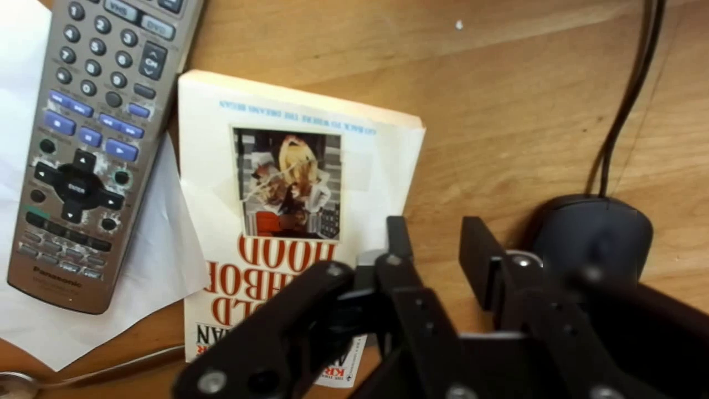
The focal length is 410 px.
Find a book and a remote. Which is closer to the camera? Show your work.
Book: at (299, 158), depth ≈ 18.2 cm
Remote: at (119, 43), depth ≈ 16.1 cm
Compare the depths: 16.1 < 18.2
Answer: remote
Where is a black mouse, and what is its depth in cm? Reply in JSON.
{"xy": [589, 230], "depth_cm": 19.6}
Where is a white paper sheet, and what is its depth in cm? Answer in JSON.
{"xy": [57, 333], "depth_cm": 27.4}
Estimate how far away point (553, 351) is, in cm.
8.2
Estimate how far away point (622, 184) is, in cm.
20.3
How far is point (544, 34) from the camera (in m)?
0.169
